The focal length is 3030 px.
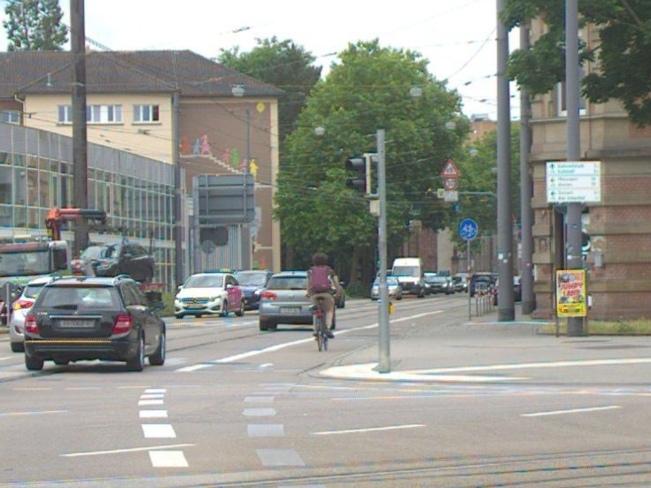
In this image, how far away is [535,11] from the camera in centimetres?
6335

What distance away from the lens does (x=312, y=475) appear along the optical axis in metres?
20.4

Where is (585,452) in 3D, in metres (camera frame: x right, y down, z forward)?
(1.97, 1.56, 22.94)

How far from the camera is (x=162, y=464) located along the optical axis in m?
21.6

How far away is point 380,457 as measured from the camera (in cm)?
2225

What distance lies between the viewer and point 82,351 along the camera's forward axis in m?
45.0

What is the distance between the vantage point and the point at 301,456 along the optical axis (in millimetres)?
22247

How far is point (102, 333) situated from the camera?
44.5 m

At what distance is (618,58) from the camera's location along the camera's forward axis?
65.9 m

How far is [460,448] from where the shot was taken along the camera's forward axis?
23.1 meters

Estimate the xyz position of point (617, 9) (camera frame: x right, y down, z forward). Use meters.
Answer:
(6.13, -4.90, 63.97)

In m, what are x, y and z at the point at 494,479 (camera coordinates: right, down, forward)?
(1.10, 1.53, 19.75)
